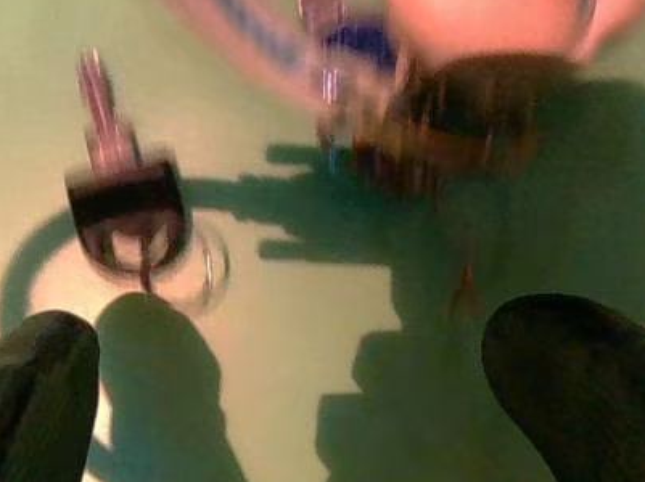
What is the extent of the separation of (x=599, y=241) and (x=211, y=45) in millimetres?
81

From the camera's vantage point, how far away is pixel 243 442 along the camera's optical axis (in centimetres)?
11.8

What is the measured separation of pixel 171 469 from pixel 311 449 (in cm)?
2.6

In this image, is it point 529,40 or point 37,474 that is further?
point 529,40

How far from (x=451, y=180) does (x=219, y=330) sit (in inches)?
2.04

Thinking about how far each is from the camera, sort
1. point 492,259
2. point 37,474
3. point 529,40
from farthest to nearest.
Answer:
point 492,259 → point 529,40 → point 37,474

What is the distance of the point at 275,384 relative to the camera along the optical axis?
0.395 feet

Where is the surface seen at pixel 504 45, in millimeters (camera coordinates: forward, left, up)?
(100, -27, 29)

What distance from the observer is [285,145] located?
0.405ft

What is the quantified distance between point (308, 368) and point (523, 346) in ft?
0.136

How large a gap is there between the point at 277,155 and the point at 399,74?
0.027 m

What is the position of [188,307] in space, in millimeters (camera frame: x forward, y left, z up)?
(120, 25, -13)

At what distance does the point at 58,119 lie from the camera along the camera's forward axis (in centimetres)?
11.9

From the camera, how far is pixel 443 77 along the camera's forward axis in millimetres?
107

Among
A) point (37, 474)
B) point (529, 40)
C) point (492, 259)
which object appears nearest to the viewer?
point (37, 474)

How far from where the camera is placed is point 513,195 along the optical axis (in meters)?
0.125

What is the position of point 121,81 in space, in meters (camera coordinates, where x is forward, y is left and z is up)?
(0.121, 0.038, 0.030)

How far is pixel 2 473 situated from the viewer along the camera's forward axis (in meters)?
0.060

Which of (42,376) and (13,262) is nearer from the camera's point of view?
(42,376)

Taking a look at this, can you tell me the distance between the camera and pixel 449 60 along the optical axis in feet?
0.334

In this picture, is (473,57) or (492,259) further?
(492,259)

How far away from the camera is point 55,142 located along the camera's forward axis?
119mm

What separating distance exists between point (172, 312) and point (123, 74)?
0.046m
